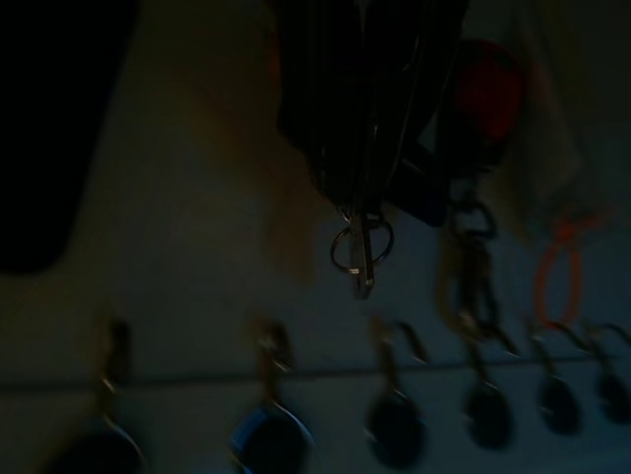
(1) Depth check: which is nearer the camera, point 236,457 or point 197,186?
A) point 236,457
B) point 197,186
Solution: A)
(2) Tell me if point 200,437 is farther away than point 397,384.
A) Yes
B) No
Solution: B)
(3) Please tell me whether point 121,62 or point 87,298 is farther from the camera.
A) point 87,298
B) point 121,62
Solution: B)
